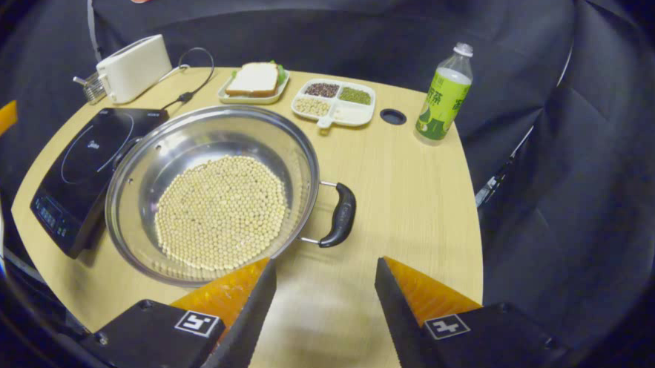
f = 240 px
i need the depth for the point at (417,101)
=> 50.9 cm.
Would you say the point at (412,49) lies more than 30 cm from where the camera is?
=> Yes.
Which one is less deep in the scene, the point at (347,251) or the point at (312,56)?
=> The point at (347,251).
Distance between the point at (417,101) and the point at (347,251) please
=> 43.7 cm.
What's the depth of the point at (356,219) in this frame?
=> 30.6 cm.
